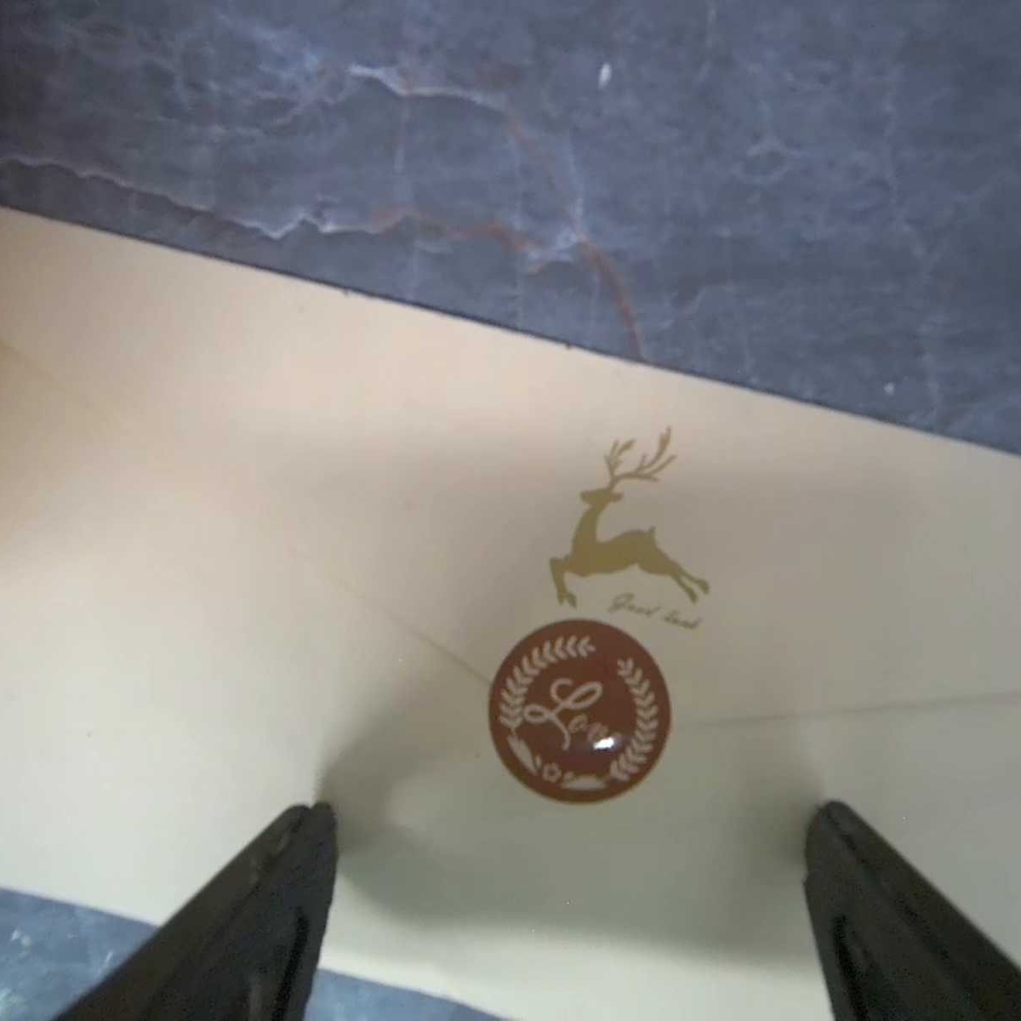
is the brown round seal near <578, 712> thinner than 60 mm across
Yes.

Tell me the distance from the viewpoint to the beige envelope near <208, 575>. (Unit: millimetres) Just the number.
96

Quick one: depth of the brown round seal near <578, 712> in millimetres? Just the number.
96

